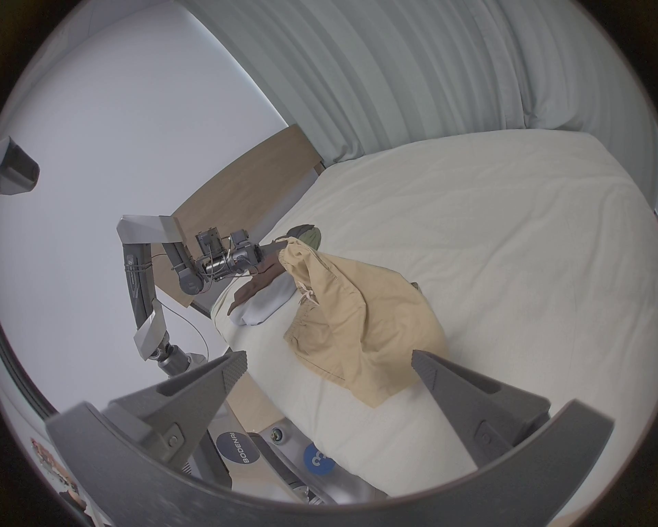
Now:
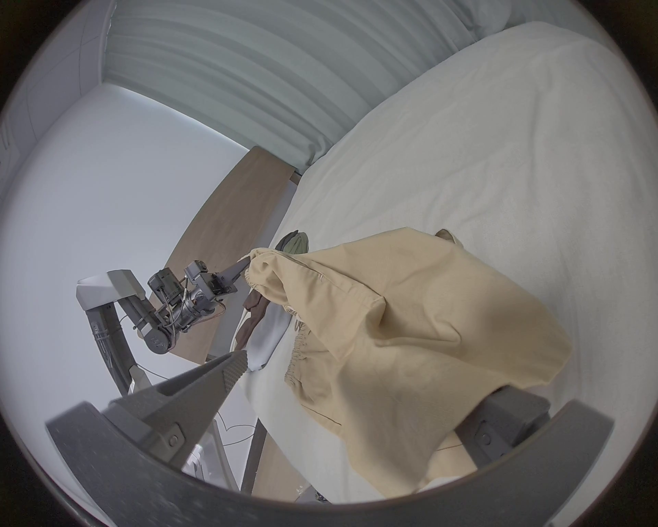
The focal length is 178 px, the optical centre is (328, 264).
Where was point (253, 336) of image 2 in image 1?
[255, 298]
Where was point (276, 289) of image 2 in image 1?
[301, 271]
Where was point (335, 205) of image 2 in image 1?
[352, 220]
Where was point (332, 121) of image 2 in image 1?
[371, 134]
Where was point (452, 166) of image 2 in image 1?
[441, 241]
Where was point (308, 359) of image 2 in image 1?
[307, 325]
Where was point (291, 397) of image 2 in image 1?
[284, 350]
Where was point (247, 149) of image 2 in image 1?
[286, 124]
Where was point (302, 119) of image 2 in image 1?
[347, 121]
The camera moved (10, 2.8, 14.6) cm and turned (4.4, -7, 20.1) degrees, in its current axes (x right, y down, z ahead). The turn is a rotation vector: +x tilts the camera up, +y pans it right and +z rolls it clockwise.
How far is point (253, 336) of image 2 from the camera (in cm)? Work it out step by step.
In image 1: (255, 298)
Lens distortion: too large to triangulate
Depth by eye ≈ 48.5 cm
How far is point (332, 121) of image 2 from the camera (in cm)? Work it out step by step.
In image 1: (371, 134)
Lens distortion: too large to triangulate
Depth by eye ≈ 99.1 cm
